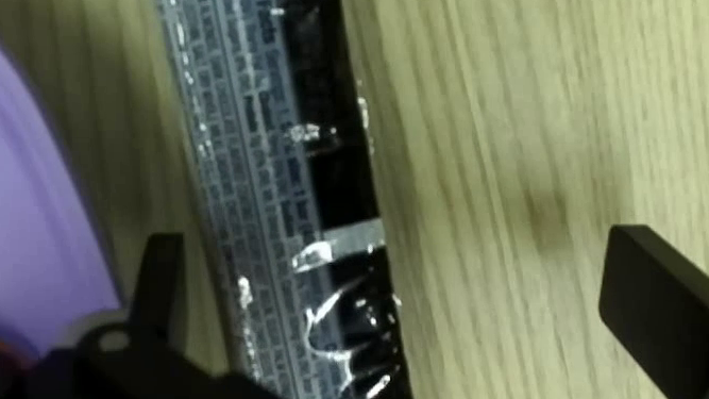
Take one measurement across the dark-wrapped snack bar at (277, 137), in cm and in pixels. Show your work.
Physical span ~ 3.8 cm
Edges: (186, 152), (366, 123)
Apparent span = sqrt((366 - 186)**2 + (152 - 123)**2) = 182 px
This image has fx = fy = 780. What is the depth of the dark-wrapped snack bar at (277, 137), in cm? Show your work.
Distance from the camera = focal length * physical span / apparent span = 780 * 3.8 / 182 = 16.3 cm
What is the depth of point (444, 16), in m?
0.170
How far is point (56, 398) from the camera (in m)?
0.107
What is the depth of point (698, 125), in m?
0.172
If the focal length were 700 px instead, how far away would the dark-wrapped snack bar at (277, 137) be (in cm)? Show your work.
Distance from the camera = focal length * physical span / apparent span = 700 * 3.8 / 182 = 14.6 cm
